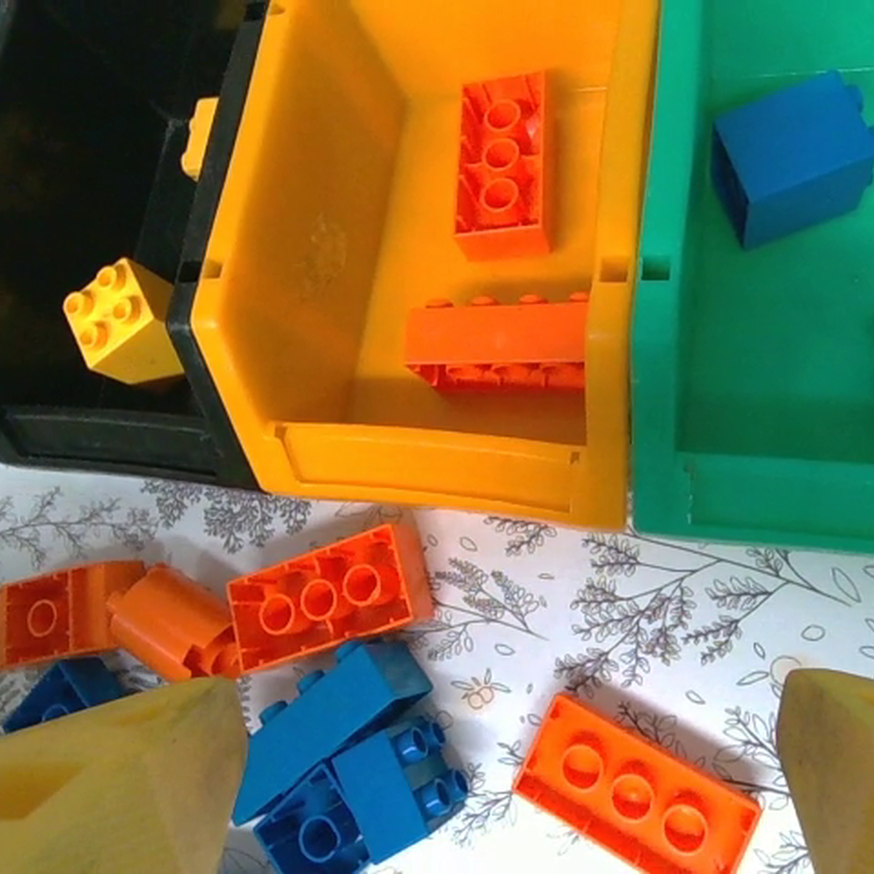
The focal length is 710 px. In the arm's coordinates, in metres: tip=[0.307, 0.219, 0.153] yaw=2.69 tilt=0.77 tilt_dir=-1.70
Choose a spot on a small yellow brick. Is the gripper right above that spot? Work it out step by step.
Small yellow brick: at (119, 319)
Where the gripper would land: (637, 669)
Gap right in the image ≈ -0.170 m
Gap up in the image ≈ 0.121 m
Image right, in the arm's axes = (cos(yaw), sin(yaw)) = (cos(2.69), sin(2.69)) = (-0.900, 0.436)
Image up, in the arm's axes = (-sin(yaw), cos(yaw)) = (-0.436, -0.900)
Move = gap right * image right + gap up * image up = -0.170 * (-0.900, 0.436) + 0.121 * (-0.436, -0.900) = (0.100, -0.183) m
Target = tip + move = (0.307, 0.219) + (0.100, -0.183) = (0.407, 0.036) m
Distance to move = sqrt(0.100^2 + (-0.183)^2) = 0.209 m
Lined up (within 0.02 m)? 0.209 >= 0.02, so no
